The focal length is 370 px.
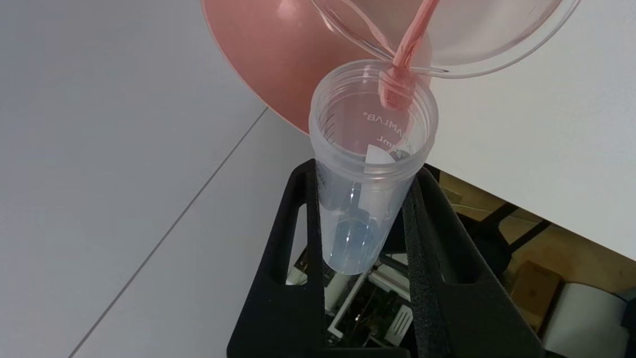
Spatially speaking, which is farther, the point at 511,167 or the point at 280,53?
the point at 511,167

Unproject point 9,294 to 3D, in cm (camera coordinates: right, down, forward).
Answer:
(-23.3, 8.8, 28.1)

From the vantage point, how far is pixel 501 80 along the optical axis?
23.6cm

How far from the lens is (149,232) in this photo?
37.5 cm

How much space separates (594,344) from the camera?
7.098 feet

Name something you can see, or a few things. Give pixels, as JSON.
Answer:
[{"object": "beaker", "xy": [481, 35]}]

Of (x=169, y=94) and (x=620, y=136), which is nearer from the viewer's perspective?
(x=620, y=136)

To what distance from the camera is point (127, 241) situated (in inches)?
14.02

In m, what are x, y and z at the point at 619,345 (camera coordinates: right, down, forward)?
(1.888, 1.038, 2.171)

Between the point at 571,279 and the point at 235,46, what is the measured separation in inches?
110.57

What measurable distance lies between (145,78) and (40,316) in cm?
22.0

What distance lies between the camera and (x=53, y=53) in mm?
231

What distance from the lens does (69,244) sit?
0.303 metres

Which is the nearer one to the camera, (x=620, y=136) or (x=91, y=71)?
(x=620, y=136)

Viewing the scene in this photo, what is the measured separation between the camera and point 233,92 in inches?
15.30

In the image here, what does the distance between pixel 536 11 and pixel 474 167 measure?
0.169 metres

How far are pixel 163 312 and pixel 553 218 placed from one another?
449 millimetres

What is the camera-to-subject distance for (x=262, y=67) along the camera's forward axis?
27.6cm
